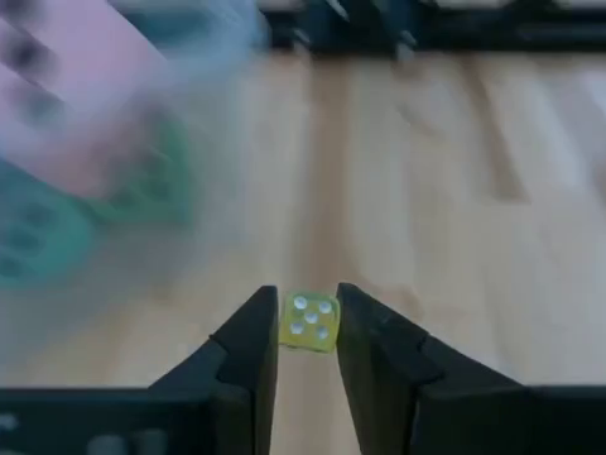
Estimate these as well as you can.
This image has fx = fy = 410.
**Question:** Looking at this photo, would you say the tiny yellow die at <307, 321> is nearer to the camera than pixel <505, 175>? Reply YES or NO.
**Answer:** YES.

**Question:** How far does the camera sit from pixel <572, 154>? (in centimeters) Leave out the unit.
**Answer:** 34.2

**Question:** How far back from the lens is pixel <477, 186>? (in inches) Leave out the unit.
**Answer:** 12.6

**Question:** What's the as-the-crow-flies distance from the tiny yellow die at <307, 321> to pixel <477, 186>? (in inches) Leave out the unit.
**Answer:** 10.2

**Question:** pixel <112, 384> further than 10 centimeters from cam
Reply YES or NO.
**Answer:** YES.

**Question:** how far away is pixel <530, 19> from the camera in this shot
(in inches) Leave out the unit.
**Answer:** 17.4

